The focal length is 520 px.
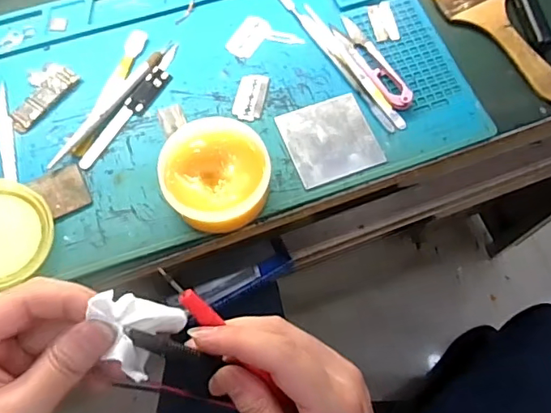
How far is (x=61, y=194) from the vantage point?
381 millimetres

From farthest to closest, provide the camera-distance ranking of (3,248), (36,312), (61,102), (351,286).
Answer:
(351,286)
(61,102)
(3,248)
(36,312)

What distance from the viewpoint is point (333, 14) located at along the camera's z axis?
0.447 meters

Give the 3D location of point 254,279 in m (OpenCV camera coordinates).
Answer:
(-0.021, 0.072, 0.509)

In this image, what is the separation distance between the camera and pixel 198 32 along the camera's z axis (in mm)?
442

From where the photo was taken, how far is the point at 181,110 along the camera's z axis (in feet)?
1.359

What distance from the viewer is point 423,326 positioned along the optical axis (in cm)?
110.0

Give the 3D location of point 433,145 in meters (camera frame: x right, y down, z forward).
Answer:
(0.123, -0.047, 0.396)

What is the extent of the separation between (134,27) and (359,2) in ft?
0.641

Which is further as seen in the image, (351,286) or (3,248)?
(351,286)

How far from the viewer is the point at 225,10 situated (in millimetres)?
451

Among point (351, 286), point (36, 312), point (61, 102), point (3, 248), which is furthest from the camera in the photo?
point (351, 286)

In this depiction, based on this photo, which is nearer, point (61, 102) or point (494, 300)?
point (61, 102)

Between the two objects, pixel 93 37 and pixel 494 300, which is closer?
pixel 93 37

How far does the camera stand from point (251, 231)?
38.5 centimetres

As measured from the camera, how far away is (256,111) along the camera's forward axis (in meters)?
0.412

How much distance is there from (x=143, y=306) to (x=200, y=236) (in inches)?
3.82

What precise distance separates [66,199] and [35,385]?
0.553 feet

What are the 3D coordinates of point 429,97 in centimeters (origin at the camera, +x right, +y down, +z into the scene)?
(12.6, -8.9, 41.7)

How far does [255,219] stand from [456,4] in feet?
0.861

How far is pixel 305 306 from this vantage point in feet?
3.674

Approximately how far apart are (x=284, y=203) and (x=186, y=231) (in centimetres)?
7.4

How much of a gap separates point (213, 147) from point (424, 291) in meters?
0.873
